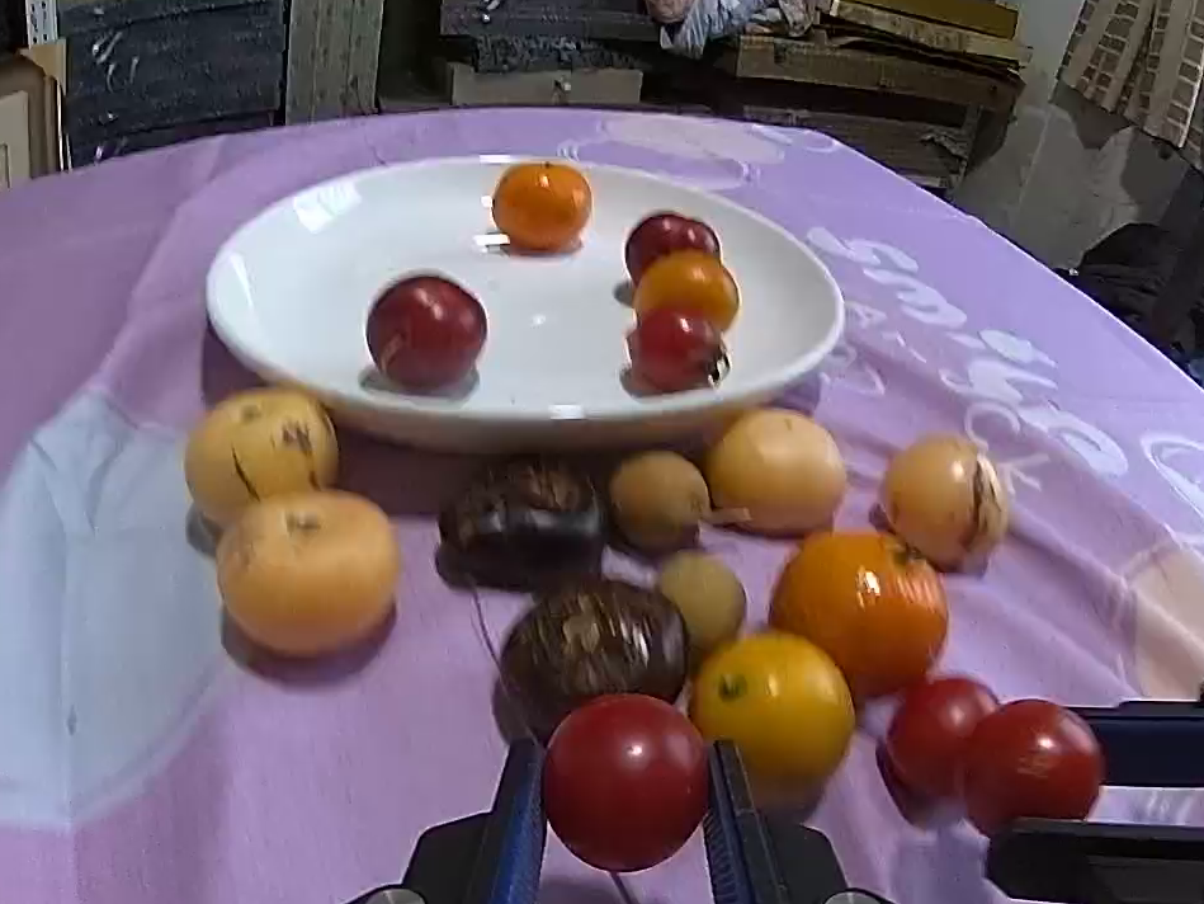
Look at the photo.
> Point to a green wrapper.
I don't see any green wrapper in this image.
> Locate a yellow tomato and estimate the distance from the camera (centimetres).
x=773, y=711, 15 centimeters
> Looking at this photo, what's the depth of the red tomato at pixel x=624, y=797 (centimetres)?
The distance from the camera to the red tomato at pixel x=624, y=797 is 11 centimeters.
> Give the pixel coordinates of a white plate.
x=319, y=271
